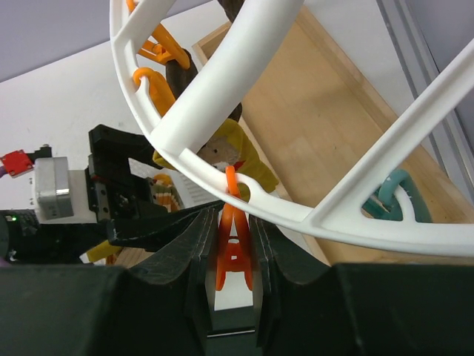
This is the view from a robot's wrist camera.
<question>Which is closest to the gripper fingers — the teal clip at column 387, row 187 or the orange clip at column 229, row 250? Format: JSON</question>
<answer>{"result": "orange clip"}</answer>
